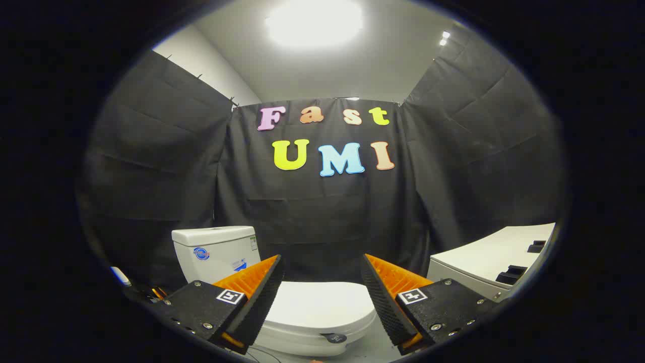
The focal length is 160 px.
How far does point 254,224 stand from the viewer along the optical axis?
1.219 meters

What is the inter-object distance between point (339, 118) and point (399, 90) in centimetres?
179.5

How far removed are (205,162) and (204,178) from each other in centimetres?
17.1

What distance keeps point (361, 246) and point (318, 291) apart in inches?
29.58

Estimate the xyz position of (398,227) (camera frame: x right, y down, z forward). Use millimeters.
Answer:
(585, 371, 1261)

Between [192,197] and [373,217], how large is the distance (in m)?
1.458

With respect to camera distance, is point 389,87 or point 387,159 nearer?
point 387,159

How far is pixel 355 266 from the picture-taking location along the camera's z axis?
3.868ft

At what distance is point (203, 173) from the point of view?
110.2 cm

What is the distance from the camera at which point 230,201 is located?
119.9 centimetres

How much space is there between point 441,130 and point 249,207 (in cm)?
172.7

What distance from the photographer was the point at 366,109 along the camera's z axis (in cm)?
154.9

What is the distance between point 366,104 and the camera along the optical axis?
156.9 centimetres

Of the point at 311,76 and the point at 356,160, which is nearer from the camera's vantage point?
the point at 356,160

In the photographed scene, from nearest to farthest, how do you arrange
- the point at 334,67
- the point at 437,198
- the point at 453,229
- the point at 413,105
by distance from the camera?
the point at 453,229, the point at 437,198, the point at 413,105, the point at 334,67

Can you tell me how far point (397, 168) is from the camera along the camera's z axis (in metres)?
1.370

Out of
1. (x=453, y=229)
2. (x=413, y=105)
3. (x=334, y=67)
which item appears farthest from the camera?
(x=334, y=67)

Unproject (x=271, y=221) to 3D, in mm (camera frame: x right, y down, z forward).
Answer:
(-451, 299, 1240)

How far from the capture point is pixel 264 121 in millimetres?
1481

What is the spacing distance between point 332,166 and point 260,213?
2.470 ft

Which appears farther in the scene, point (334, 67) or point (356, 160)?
point (334, 67)

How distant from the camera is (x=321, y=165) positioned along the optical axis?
138.2 centimetres

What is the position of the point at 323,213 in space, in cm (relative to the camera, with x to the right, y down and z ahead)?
(-4.0, 22.5, 127.7)
